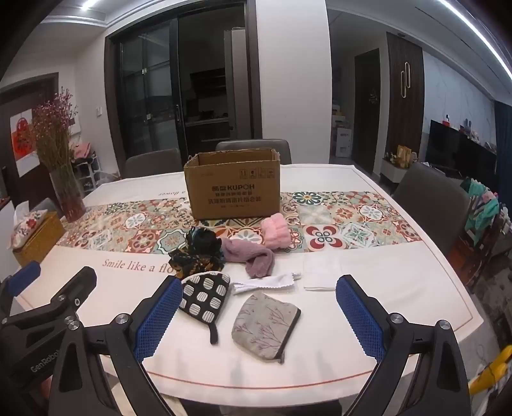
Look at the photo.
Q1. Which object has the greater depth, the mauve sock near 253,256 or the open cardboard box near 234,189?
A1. the open cardboard box

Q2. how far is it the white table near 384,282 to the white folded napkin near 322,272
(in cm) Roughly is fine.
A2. 13 centimeters

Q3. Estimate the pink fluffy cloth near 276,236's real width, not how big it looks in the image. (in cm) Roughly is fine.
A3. 6 centimeters

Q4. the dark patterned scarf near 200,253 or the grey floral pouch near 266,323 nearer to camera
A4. the grey floral pouch

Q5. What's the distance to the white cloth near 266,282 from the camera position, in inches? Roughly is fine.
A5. 13 inches

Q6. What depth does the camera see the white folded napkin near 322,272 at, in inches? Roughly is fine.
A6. 14 inches

